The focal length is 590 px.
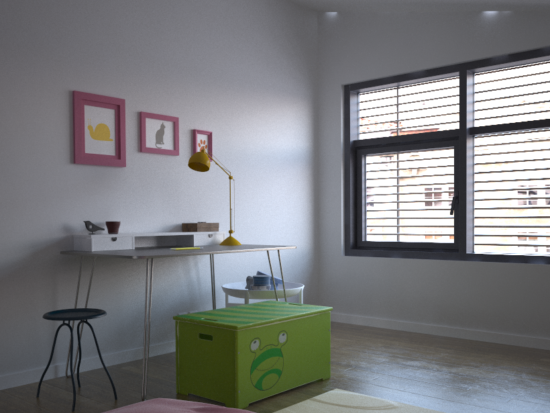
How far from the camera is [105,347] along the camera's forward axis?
372 cm

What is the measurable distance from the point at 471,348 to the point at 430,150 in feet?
5.45

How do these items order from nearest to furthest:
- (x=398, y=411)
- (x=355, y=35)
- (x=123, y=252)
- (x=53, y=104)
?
(x=398, y=411), (x=123, y=252), (x=53, y=104), (x=355, y=35)

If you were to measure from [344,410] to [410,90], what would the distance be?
313 cm

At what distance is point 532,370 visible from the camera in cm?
365

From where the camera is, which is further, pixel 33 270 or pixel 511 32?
pixel 511 32

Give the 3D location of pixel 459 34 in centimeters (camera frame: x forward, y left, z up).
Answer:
(469, -141, 131)

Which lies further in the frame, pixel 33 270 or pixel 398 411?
pixel 33 270

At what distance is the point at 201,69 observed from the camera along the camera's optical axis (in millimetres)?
4428

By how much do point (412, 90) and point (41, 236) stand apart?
10.7ft

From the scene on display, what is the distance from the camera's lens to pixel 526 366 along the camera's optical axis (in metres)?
3.75

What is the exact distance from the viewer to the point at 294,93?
5.27m

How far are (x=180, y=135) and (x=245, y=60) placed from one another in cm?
97

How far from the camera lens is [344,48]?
17.6 ft

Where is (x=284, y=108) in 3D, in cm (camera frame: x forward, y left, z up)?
(517, -8, 84)

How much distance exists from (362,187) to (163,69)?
6.99 feet

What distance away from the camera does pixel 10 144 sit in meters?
3.29

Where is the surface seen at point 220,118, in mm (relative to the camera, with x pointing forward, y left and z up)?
(4565, 419, 670)

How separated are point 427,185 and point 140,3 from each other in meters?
2.67

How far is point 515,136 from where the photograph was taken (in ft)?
15.0

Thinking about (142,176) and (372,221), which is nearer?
(142,176)

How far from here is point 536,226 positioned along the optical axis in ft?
14.7

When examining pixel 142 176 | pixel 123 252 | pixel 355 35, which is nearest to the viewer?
pixel 123 252
